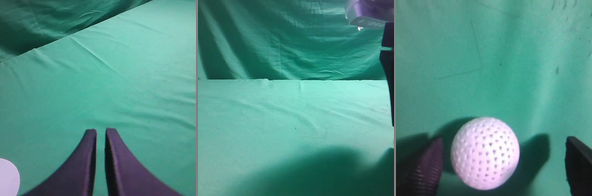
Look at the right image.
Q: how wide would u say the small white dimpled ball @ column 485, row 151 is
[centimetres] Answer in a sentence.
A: The small white dimpled ball @ column 485, row 151 measures 4.0 centimetres across.
